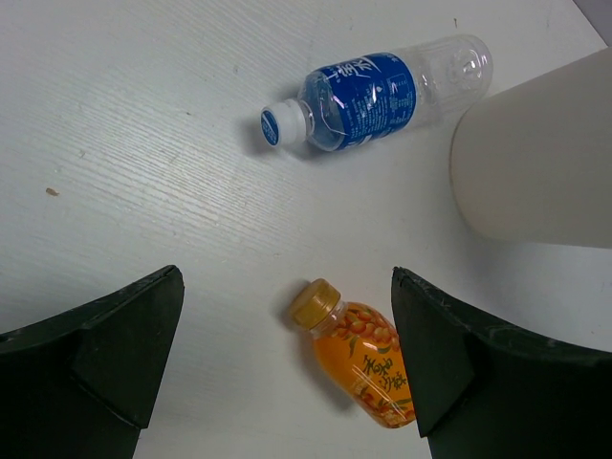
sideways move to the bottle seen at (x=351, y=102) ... 0.041 meters right
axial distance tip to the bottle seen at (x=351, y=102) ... 0.154 meters
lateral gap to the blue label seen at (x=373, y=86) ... 0.057 meters right
